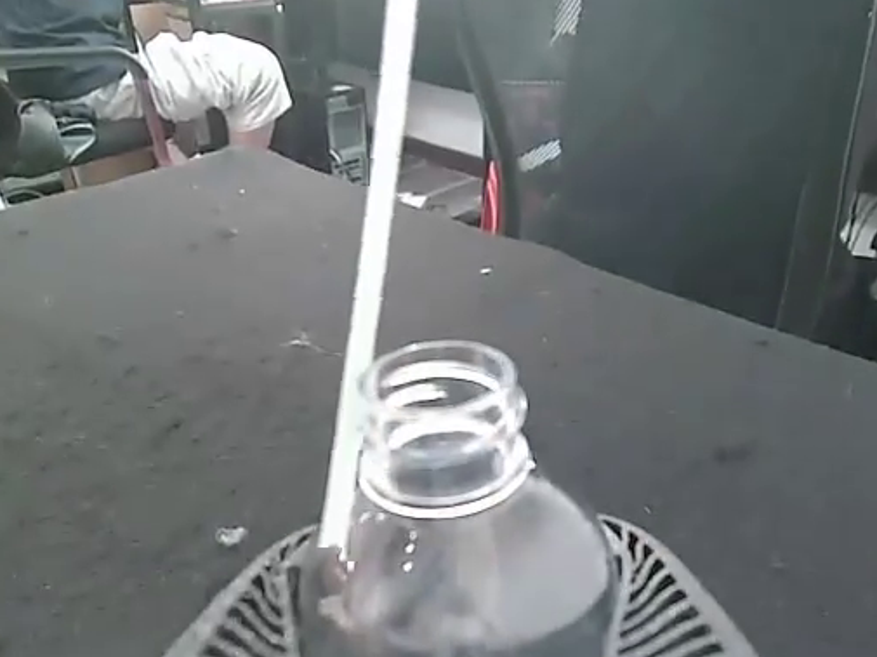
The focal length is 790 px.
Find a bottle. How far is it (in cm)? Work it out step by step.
Location: (461, 624)
Opposite edges: (301, 583), (617, 583)
Span in pixels = 617 - 301 = 316 px
True span: about 4.4 cm
Distance = focal length * true span / span in pixels = 790 * 4.4 / 316 = 11.0 cm
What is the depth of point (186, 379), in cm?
39.7
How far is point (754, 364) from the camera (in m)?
0.431
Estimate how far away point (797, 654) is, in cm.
28.1
